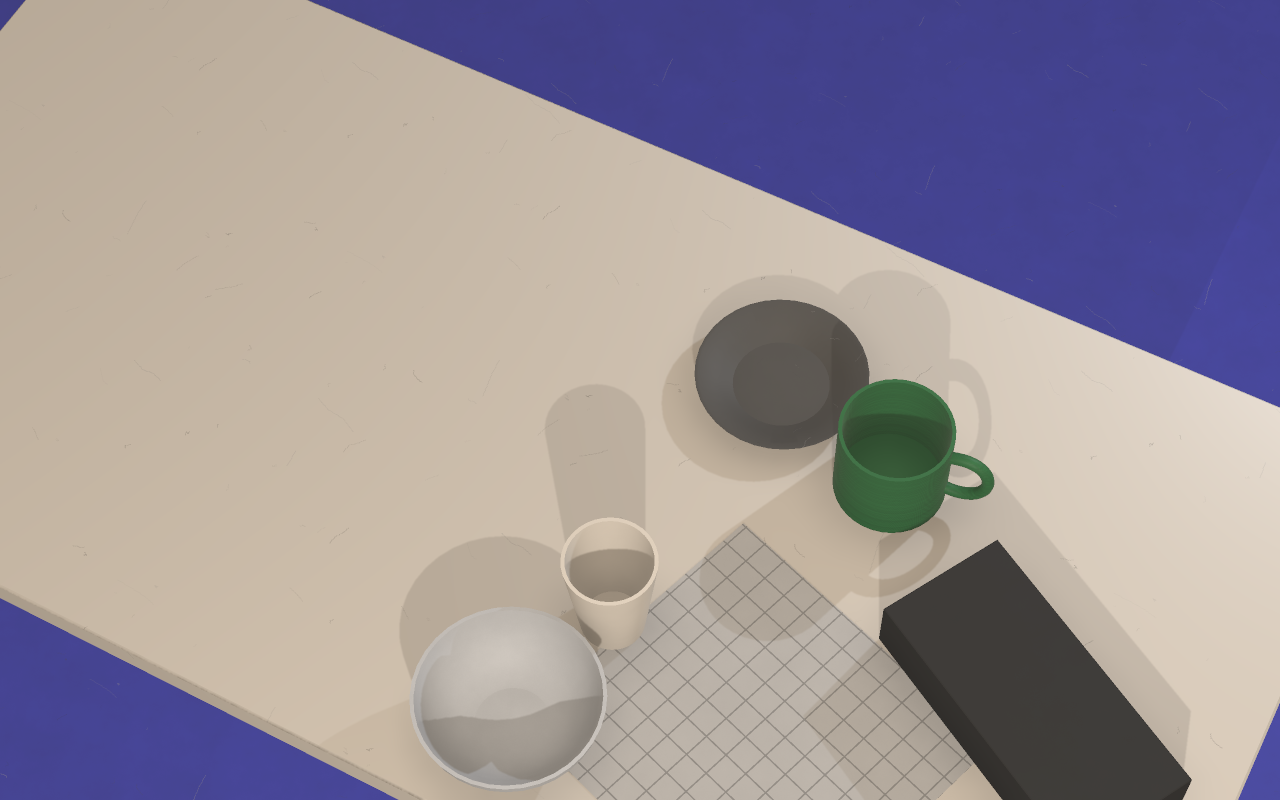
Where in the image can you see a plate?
[779,373]

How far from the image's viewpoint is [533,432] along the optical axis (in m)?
2.046

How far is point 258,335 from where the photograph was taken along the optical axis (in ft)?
6.881

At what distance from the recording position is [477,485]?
6.635ft

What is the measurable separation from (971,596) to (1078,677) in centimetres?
10.1

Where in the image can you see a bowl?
(508,699)

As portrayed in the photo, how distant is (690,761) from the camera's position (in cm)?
189.9

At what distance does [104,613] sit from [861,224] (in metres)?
1.411

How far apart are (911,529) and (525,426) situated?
12.81 inches

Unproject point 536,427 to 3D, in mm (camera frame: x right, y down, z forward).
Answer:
(-85, 23, 2049)

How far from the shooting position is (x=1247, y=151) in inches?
125.19

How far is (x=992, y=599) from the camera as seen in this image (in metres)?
1.904

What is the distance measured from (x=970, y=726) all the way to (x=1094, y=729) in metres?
0.091

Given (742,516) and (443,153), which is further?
(443,153)

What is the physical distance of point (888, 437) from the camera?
6.675 feet

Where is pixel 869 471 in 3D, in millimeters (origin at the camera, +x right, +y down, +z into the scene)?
(177, 55, 1926)

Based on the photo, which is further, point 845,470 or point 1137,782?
point 845,470

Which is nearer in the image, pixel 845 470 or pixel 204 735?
pixel 845 470

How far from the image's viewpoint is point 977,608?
6.234 ft
